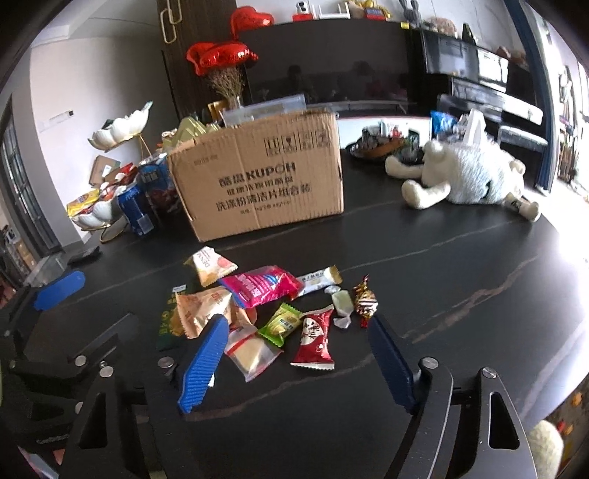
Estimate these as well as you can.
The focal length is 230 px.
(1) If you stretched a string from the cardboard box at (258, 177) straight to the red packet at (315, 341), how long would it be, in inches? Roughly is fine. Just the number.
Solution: 8
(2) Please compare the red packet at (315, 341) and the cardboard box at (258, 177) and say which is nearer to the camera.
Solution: red packet
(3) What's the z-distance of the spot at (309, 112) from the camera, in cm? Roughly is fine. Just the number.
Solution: 35
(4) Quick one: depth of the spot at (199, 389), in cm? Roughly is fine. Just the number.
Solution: 7
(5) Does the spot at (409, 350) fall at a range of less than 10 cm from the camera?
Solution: Yes
